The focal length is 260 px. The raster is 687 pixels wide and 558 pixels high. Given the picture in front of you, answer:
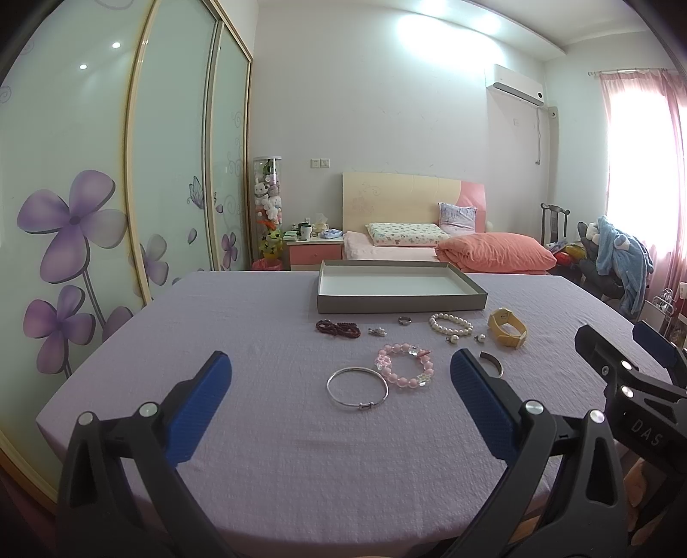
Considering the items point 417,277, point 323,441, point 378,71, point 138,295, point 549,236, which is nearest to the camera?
point 323,441

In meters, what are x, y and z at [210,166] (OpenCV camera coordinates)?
(-0.828, -0.715, 1.391)

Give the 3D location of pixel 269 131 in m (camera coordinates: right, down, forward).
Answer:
(-0.680, -1.377, 2.094)

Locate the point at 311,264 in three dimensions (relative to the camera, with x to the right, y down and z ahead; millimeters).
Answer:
(-261, -138, 2208)

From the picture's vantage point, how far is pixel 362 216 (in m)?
2.363

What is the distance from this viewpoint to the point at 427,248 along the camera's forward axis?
6.586ft

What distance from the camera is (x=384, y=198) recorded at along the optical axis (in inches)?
91.56

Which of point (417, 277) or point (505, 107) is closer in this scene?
point (417, 277)

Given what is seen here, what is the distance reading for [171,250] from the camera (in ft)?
3.600

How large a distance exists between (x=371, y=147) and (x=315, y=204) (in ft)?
2.500

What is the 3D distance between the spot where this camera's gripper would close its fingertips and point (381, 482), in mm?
149

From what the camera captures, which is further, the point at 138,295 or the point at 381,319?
the point at 138,295

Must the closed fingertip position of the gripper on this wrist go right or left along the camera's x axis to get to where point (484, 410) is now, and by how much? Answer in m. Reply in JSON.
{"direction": "right", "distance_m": 0.051}

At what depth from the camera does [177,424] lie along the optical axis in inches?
2.39

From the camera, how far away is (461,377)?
0.324ft

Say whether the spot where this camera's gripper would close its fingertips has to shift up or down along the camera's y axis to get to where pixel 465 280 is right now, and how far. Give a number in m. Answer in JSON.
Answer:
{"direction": "up", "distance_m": 0.035}

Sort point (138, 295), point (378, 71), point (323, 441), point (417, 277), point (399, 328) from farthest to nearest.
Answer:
point (378, 71), point (138, 295), point (417, 277), point (399, 328), point (323, 441)

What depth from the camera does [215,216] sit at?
1.574 metres

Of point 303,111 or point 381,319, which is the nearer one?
point 381,319

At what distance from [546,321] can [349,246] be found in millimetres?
1707

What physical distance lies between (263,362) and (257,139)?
7.802 ft

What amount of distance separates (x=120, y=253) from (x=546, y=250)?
7.123 ft

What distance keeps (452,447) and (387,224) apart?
2192 mm

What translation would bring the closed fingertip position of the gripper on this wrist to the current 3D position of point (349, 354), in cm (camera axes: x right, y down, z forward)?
(0.9, 6.7, 22.2)

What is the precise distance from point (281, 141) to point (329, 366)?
2347mm

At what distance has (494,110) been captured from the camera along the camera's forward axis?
6.883 ft

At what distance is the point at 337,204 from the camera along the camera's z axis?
238.3 cm
